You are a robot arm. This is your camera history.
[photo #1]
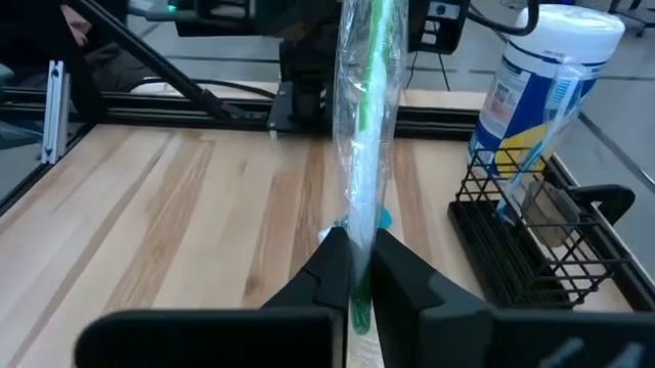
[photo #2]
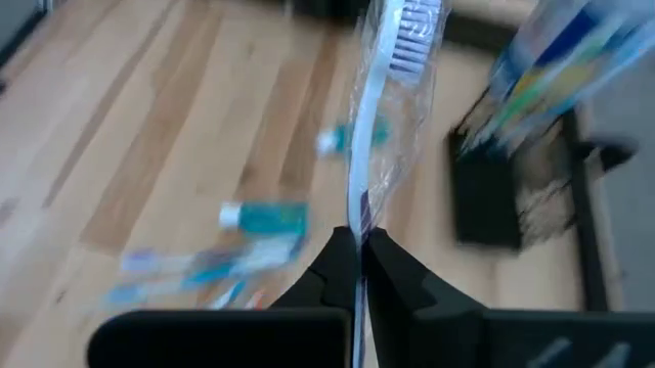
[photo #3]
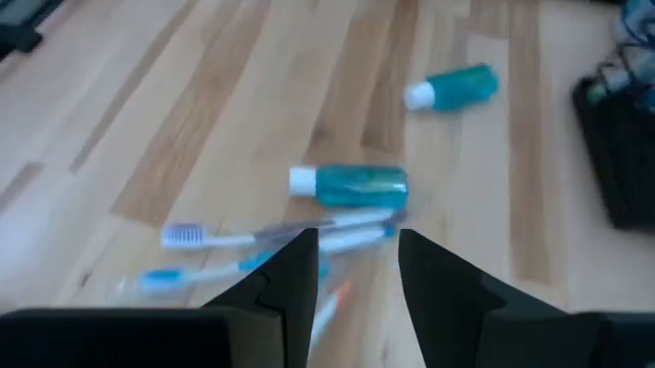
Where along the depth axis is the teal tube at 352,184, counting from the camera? 25.6 cm.
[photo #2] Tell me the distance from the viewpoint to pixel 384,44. 10.8 cm.
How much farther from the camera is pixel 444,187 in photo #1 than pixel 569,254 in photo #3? 21.6 cm.
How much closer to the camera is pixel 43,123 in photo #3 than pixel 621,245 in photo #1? 8.7 cm.
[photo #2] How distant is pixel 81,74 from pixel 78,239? 22.0 cm.
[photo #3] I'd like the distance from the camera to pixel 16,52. 33.4 cm.
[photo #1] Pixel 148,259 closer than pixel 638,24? Yes.
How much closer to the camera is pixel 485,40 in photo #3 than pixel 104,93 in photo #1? 21.6 cm.
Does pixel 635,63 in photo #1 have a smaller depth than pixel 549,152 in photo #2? No.
